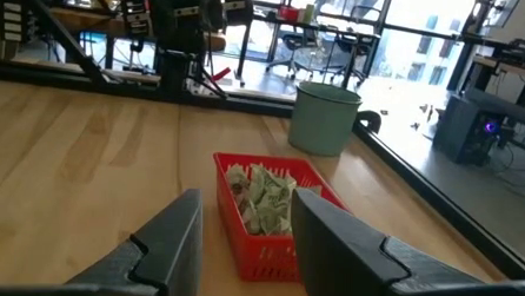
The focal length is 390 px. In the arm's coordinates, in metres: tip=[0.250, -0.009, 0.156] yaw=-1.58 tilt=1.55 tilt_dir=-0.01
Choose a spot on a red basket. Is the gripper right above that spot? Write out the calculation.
Red basket: at (264, 252)
Spot straight below the gripper: below the image
Error right in the image ≈ 0.043 m
Error up in the image ≈ 0.159 m
Image right, in the arm's axes = (cos(yaw), sin(yaw)) = (cos(-1.58), sin(-1.58)) = (-0.009, -1.000)
Image up, in the arm's axes = (-sin(yaw), cos(yaw)) = (1.000, -0.009)
Move = error right × image right + error up × image up = 0.043 × (-0.009, -1.000) + 0.159 × (1.000, -0.009) = (0.159, -0.044) m
Target = tip + move = (0.250, -0.009) + (0.159, -0.044) = (0.409, -0.053) m
Length of the move = √(0.159² + (-0.044)²) = 0.165 m
Lined up (within 0.02 m)? 0.165 ≥ 0.02, so no
